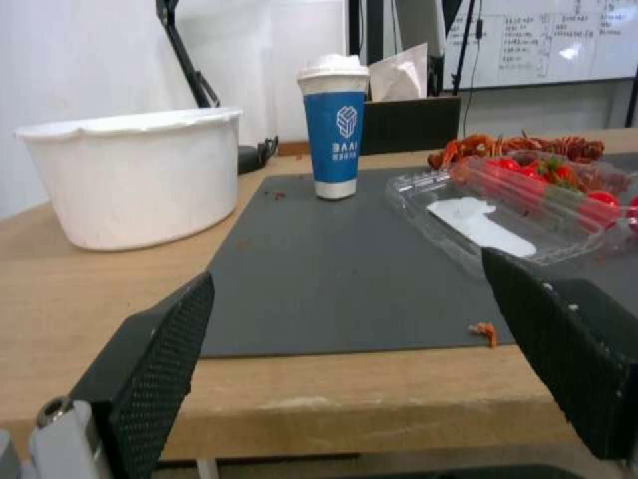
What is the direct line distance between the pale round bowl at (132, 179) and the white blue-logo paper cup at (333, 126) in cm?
About 21.6 cm, straight-line.
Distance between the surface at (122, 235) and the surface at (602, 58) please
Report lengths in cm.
Approximately 315.1 cm.
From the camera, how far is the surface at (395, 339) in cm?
18.4 cm or so.
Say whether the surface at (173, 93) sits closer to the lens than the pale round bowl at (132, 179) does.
no
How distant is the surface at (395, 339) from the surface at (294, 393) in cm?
Roughly 6.3 cm in a straight line.
